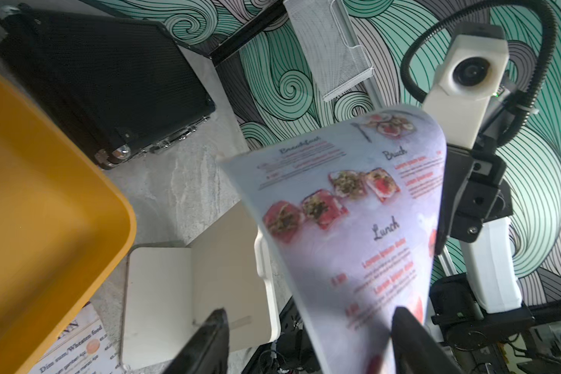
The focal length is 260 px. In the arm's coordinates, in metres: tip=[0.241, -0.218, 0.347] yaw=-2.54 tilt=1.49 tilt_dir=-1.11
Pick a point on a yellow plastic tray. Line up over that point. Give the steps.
Yellow plastic tray: at (44, 224)
Spot straight below the gripper: (310, 316)
Offset right in the image ~ -0.063 m
Offset up in the image ~ 0.162 m
Image right, in the arm's axes = (cos(yaw), sin(yaw)) = (cos(-2.54), sin(-2.54)) = (-0.824, -0.566)
Image up, in the arm's axes = (-sin(yaw), cos(yaw)) = (0.566, -0.824)
Move = offset right * image right + offset up * image up = -0.063 * (-0.824, -0.566) + 0.162 * (0.566, -0.824) = (0.144, -0.098) m
Goal = tip + move = (0.241, -0.218) + (0.144, -0.098) = (0.385, -0.316) m
Length of the move = sqrt(0.144**2 + (-0.098)**2) = 0.174 m
Already lined up (within 0.02 m)? 0.174 >= 0.02, so no
